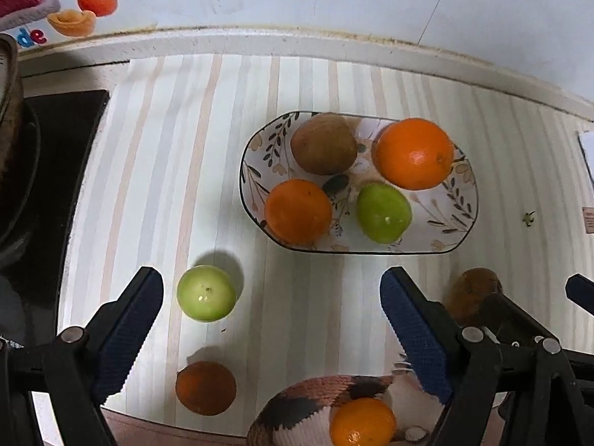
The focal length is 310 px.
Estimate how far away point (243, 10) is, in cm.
35.9
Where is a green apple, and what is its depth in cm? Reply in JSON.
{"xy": [207, 296], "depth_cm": 24.6}
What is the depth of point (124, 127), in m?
0.37
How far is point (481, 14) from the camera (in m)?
0.30
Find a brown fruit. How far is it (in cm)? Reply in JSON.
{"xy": [322, 145], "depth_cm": 29.7}
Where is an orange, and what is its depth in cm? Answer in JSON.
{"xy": [362, 426], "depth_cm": 21.1}
